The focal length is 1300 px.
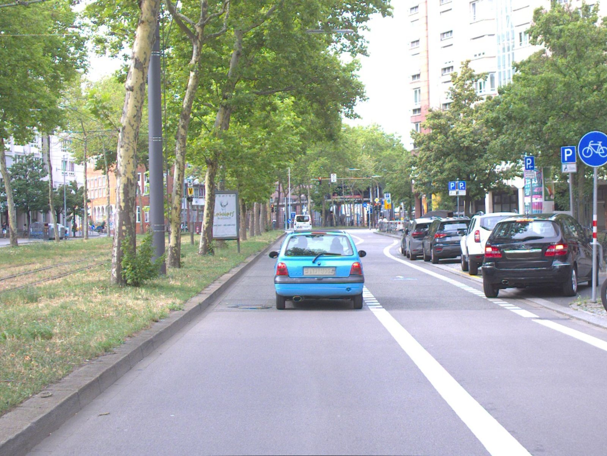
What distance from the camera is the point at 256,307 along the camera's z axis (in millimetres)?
23383

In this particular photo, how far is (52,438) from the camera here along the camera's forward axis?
888 cm

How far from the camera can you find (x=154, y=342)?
1477 centimetres

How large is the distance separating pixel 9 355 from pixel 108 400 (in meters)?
2.20

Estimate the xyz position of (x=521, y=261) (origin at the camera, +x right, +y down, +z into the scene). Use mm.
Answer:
(4138, 631, 24665)

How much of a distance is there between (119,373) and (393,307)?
11.4 meters

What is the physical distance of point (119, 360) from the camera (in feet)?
41.9

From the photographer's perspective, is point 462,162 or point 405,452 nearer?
point 405,452

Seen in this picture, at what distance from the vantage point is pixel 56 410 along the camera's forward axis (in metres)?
9.46

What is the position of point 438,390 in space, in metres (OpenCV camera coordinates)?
(1.20, 1.43, 11.59)

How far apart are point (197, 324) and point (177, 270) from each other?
1146 centimetres

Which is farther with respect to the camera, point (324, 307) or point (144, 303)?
point (324, 307)

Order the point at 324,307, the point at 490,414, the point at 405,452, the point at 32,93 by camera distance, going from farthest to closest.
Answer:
the point at 32,93
the point at 324,307
the point at 490,414
the point at 405,452

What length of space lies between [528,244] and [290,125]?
43.0m

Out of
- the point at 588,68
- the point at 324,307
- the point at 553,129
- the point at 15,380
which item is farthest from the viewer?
the point at 553,129

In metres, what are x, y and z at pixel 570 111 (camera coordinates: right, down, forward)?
(7.34, -3.19, 35.78)

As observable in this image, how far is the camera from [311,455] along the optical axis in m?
8.47

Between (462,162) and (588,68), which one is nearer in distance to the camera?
(588,68)

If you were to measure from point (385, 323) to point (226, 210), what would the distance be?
26.7 meters

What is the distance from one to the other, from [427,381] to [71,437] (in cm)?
429

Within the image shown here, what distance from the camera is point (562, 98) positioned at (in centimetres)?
3606

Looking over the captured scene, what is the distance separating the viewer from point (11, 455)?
7.74 meters

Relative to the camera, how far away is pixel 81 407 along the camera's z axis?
10.1m
